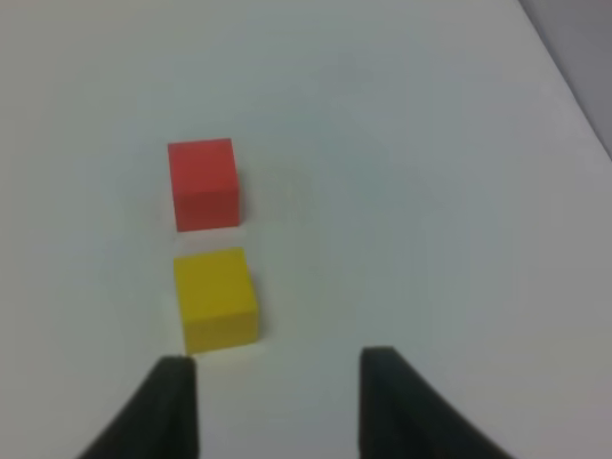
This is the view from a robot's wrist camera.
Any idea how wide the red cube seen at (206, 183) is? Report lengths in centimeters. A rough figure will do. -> approximately 4 cm
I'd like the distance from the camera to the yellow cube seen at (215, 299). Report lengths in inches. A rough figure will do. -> approximately 15 in
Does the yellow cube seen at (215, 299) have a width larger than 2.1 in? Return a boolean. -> false
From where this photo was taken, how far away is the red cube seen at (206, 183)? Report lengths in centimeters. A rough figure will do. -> approximately 42 cm
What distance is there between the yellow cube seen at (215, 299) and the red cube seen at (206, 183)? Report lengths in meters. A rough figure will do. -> approximately 0.08 m
